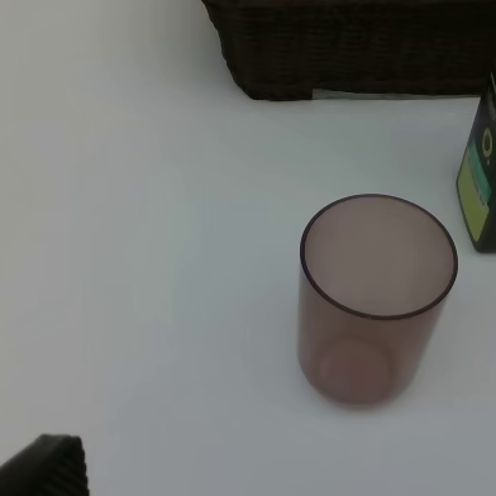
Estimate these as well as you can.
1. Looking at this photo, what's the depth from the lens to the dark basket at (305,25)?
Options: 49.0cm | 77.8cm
49.0cm
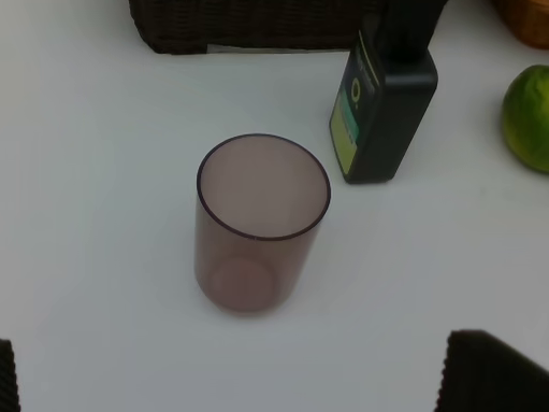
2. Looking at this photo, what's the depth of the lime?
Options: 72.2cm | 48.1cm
48.1cm
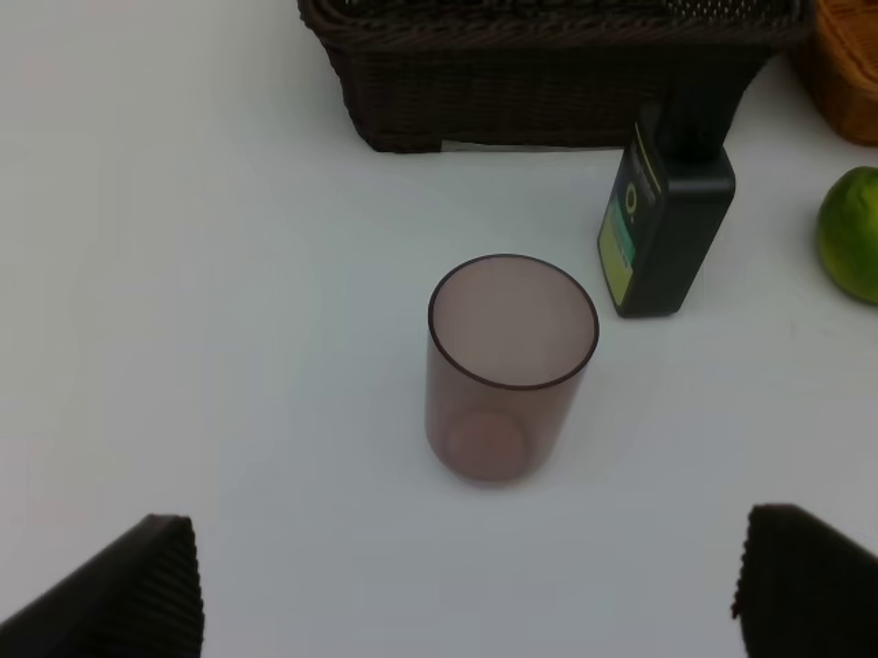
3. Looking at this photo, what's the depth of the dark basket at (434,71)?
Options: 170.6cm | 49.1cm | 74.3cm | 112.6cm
49.1cm
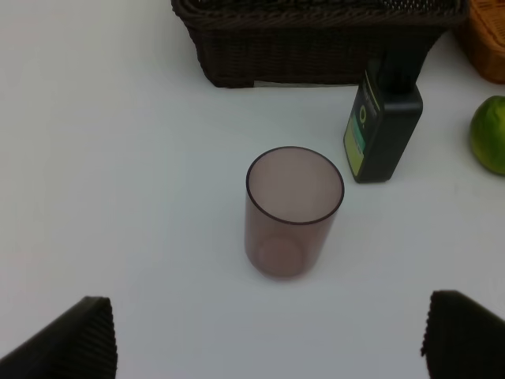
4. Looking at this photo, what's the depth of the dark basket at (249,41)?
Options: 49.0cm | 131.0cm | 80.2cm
49.0cm
